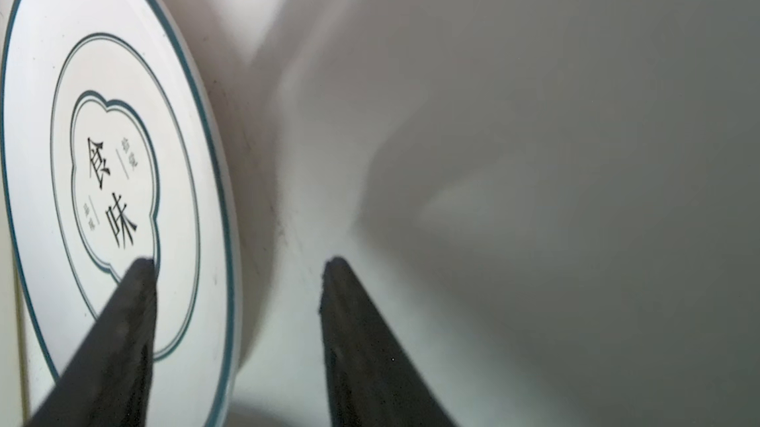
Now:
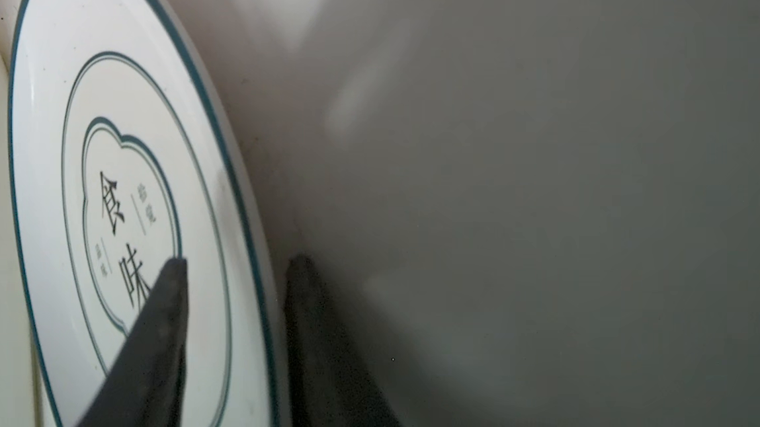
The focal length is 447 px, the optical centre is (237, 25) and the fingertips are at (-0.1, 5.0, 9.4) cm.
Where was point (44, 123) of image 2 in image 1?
[34, 106]
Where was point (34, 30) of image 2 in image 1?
[26, 25]
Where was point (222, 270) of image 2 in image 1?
[192, 188]
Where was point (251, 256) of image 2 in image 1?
[215, 170]
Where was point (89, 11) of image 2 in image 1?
[78, 0]
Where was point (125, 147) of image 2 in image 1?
[110, 110]
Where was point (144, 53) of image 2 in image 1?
[129, 29]
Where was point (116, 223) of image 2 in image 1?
[103, 178]
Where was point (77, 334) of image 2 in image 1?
[65, 289]
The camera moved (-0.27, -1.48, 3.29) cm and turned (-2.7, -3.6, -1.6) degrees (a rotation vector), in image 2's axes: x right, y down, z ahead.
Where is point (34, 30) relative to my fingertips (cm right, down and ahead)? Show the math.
Same point in image 1: (26, 25)
Lens distortion: small
With the camera's turn undone = (26, 25) rotated by (2.7, 3.6, 1.6) degrees = (60, -1)
Parallax in y = -1 - 30 = -31 px
Pixels from centre = -1 - 25 = -26 px
Depth = (focal length * move down - pixels from centre * move ahead) / parallax = (447 * (-1.48) - (-26) * 3.29) / (-31) = (-661.56 - (-85.54)) / (-31) = -576.02 / (-31) = 18.6 cm
Right of the camera = (x - centre x) * depth / focal length = (34 - 237) * 18.6 / 447 = -8.4 cm
Down from the camera = (y - centre y) * depth / focal length = (30 - 25) * 18.6 / 447 = 0.2 cm
From the fingertips = (right, down, depth) - fingertips = (-8.4, 0.2, 18.6) - (-0.1, 5.0, 9.4) = (-8.3, -4.8, 9.2) cm
Would the fingertips close on that exact spot? no
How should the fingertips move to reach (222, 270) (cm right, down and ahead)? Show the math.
Same point in image 1: (192, 188)
Lens distortion: small
With the camera's turn undone = (192, 188) rotated by (2.7, 3.6, 1.6) degrees = (217, 163)
Parallax in y = 163 - 270 = -107 px
Pixels from centre = 163 - 25 = 138 px
Depth = (focal length * move down - pixels from centre * move ahead) / parallax = (447 * (-1.48) - 138 * 3.29) / (-107) = (-661.56 - 454.02) / (-107) = -1115.58 / (-107) = 10.4 cm
Right of the camera ≈ -0.3 cm
Down from the camera ≈ 5.3 cm
From the fingertips = (right, down, depth) - fingertips = (-0.3, 5.3, 10.4) - (-0.1, 5.0, 9.4) = (-0.2, 0.3, 1.0) cm
Would the fingertips close on that exact spot? maybe
